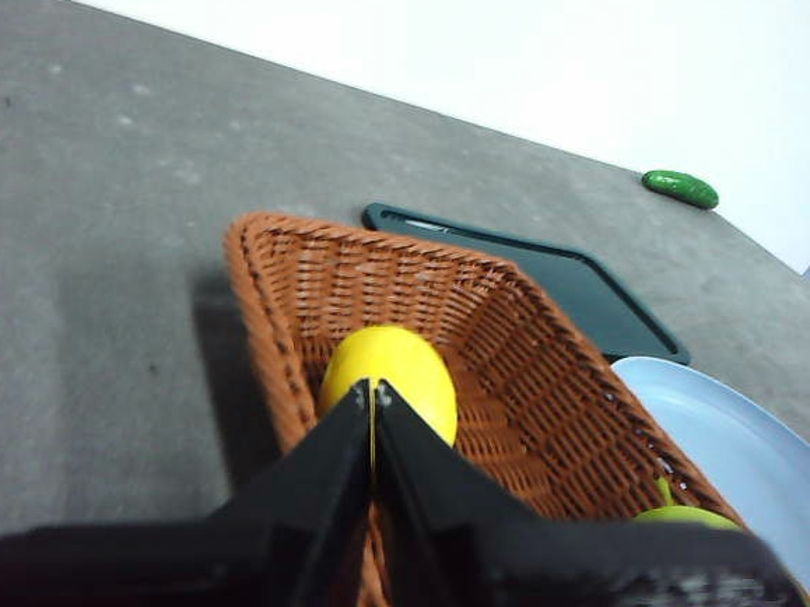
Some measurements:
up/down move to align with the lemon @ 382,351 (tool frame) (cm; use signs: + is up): -5.1
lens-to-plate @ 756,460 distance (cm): 44.7
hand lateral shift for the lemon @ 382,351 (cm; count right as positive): 0.4
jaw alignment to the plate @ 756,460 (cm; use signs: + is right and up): (26.8, -20.9)
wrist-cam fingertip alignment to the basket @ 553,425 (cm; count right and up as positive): (9.4, -12.1)
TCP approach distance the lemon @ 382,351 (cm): 12.0
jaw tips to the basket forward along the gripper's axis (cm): 16.9
